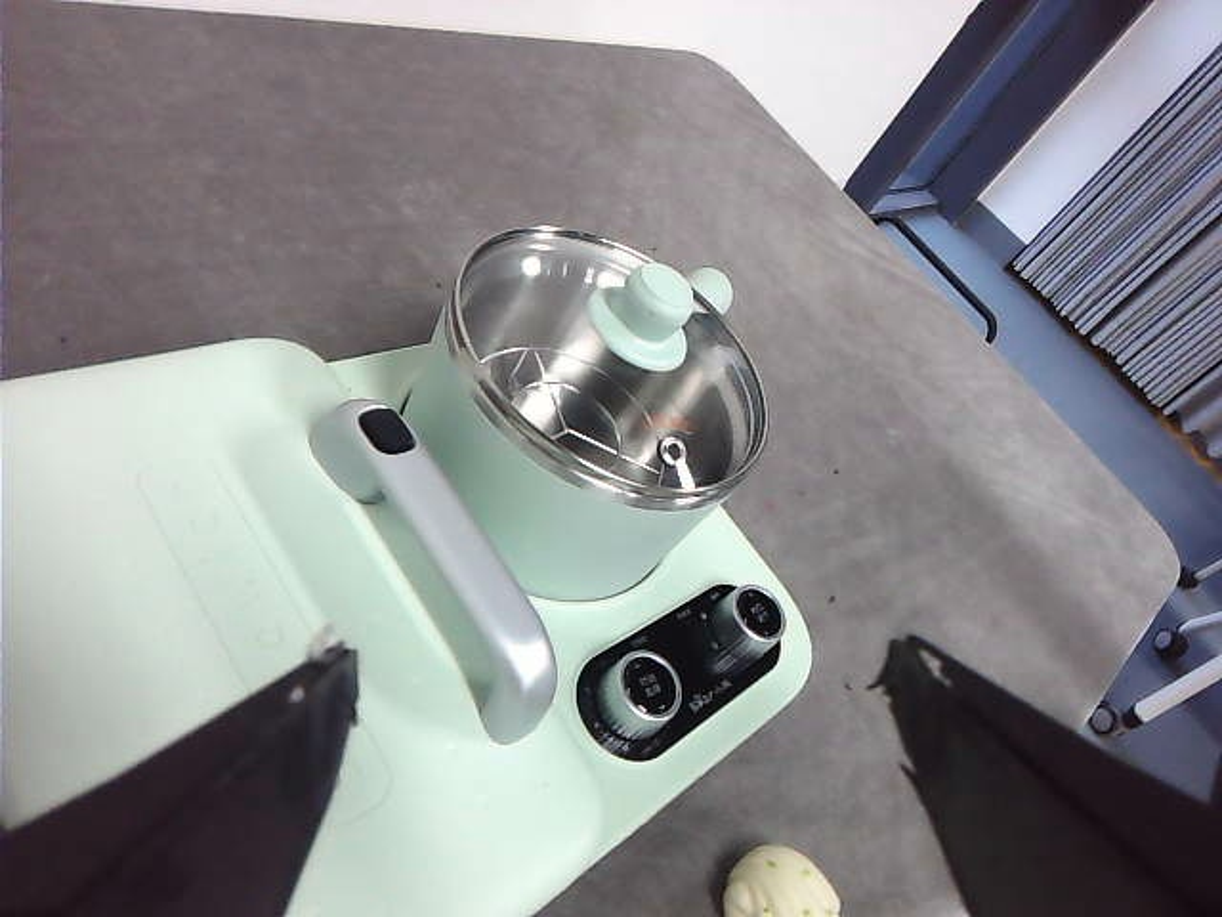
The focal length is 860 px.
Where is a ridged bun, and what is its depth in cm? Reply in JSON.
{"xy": [779, 885], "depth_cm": 40.3}
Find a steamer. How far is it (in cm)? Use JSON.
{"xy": [554, 535], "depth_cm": 36.5}
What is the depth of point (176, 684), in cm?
27.6
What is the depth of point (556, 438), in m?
0.356
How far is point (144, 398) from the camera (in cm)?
33.0
